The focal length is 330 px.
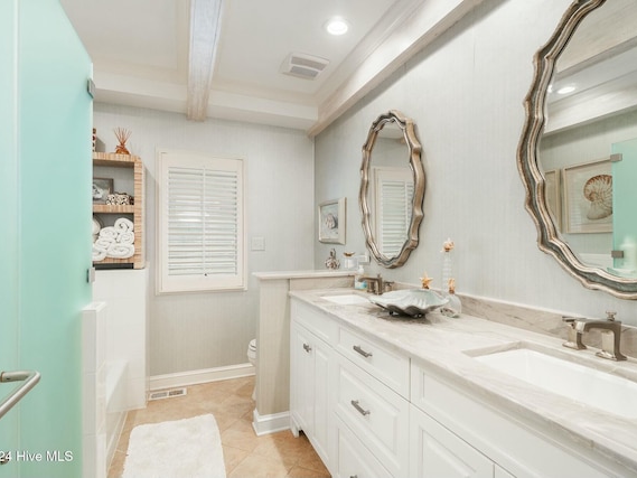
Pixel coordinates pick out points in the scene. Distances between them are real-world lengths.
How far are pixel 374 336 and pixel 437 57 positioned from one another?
1600 millimetres

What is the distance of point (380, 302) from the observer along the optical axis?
1610mm

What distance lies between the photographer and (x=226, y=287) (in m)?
3.39

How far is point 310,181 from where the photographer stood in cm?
375

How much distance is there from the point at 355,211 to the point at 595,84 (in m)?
1.84

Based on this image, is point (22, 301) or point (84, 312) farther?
point (84, 312)

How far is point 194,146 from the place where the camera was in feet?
10.9

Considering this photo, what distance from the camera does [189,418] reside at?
2.56 metres

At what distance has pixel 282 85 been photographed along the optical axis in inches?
122

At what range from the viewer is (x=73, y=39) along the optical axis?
1.32 m

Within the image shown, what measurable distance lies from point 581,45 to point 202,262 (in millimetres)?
3151

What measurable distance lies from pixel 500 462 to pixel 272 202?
122 inches

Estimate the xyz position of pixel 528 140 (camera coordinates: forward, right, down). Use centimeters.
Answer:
(134, 86, -40)

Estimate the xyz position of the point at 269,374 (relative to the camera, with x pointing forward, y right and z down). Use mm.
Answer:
(2403, -349, 968)

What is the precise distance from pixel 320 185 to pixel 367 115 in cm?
107

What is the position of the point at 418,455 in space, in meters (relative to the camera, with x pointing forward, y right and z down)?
(1.07, 0.32, 0.69)

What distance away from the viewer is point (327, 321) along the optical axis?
1779 mm

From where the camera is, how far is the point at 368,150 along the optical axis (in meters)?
2.55

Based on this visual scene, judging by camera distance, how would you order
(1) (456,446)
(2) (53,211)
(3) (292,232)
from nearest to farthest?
(1) (456,446)
(2) (53,211)
(3) (292,232)

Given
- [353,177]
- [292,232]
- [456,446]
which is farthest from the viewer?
[292,232]

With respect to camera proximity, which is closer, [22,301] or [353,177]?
[22,301]

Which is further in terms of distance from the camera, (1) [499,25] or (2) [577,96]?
(1) [499,25]

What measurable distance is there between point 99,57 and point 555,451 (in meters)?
3.53
